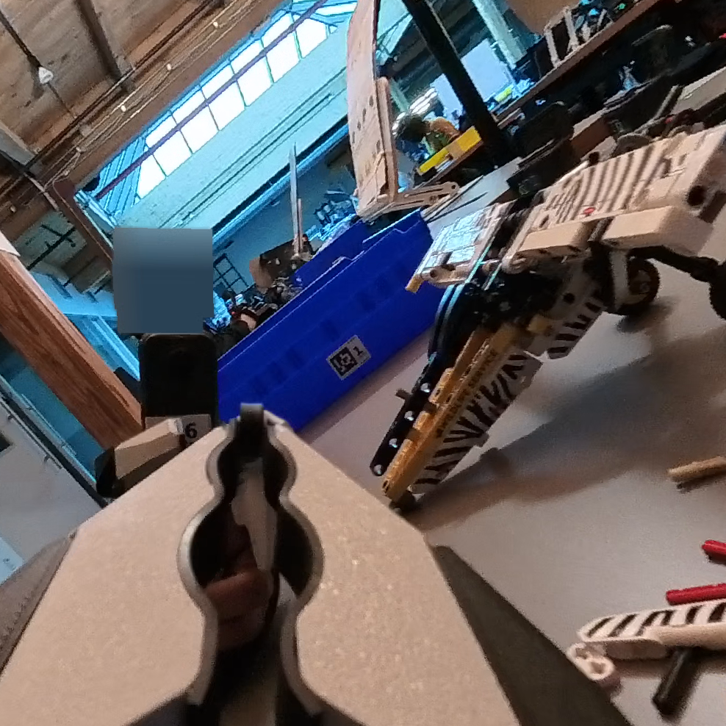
Q1. Quick one: depth of the blue bin at <318, 339>?
A1. 628 millimetres.

Q2. camera to the zebra-striped toy vehicle at <578, 248> distance pls
A2. 243 millimetres.

Q3. What's the z-distance of point <65, 563> from the camera?
A3. 78 millimetres.

Q4. Let me know the depth of point <433, 269>.
A4. 418 millimetres.

Q5. Range to point <315, 328>?
A5. 625 millimetres.

Q6. Let me know the depth of point <624, 148>.
A6. 324 millimetres.

